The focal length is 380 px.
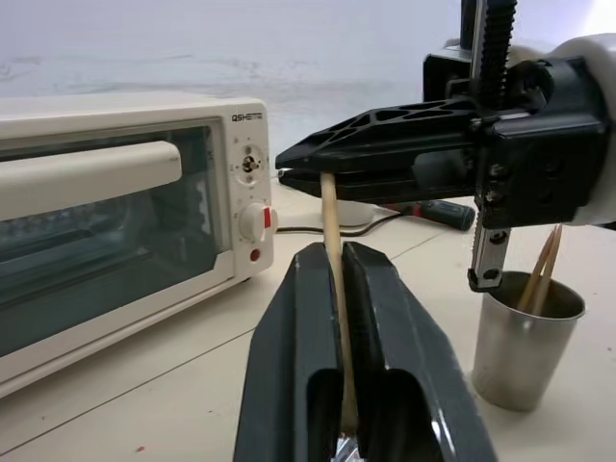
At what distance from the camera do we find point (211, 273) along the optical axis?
35.0cm

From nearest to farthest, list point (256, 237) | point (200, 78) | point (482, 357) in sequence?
1. point (482, 357)
2. point (256, 237)
3. point (200, 78)

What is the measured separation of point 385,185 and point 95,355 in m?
0.29

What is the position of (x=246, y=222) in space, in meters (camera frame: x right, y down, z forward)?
(-0.050, -0.011, 0.363)

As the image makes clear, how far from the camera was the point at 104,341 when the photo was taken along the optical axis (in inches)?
11.11

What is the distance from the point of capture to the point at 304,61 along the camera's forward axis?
0.77 m

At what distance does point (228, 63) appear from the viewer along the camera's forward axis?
673mm

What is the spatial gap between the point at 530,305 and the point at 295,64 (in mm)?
658

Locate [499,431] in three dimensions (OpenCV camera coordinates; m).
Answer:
(0.136, 0.134, 0.253)

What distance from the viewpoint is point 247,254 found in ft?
1.24

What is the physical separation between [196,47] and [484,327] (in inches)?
23.83

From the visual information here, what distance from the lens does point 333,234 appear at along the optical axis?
110mm

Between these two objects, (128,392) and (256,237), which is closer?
(128,392)

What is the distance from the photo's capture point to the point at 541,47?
155 mm

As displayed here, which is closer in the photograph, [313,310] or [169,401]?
[313,310]

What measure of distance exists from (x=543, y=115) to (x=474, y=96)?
0.118ft

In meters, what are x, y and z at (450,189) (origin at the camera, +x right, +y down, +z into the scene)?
(0.055, -0.017, 0.137)

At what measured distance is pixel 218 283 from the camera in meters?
0.36

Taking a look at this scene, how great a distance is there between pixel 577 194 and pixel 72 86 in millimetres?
615

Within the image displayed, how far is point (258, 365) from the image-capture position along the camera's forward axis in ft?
0.21

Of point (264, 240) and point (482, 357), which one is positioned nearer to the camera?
point (482, 357)

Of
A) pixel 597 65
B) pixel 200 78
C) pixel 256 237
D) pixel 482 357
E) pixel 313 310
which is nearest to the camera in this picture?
pixel 313 310

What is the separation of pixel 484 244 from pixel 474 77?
0.215 ft
